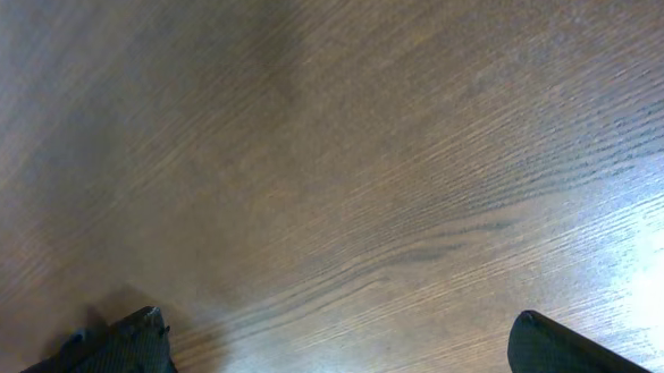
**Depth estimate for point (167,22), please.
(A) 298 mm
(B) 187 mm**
(A) 298 mm

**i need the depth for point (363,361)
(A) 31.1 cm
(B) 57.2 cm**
(A) 31.1 cm

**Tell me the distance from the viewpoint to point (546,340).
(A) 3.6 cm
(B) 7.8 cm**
(B) 7.8 cm

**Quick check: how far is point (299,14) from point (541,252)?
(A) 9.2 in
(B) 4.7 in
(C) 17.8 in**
(A) 9.2 in

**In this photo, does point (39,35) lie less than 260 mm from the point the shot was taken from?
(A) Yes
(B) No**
(B) No

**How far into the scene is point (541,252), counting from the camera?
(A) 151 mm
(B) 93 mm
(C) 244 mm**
(C) 244 mm

